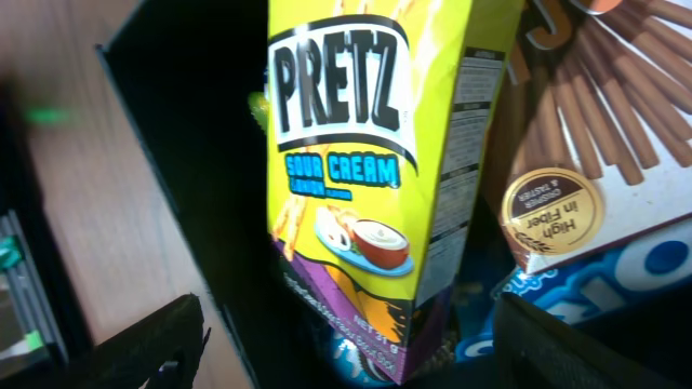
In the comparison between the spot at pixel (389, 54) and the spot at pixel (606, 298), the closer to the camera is the spot at pixel (389, 54).
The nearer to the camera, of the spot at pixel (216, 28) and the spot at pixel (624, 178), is the spot at pixel (624, 178).
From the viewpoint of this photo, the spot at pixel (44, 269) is 32cm away.
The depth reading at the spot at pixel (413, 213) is 9cm.
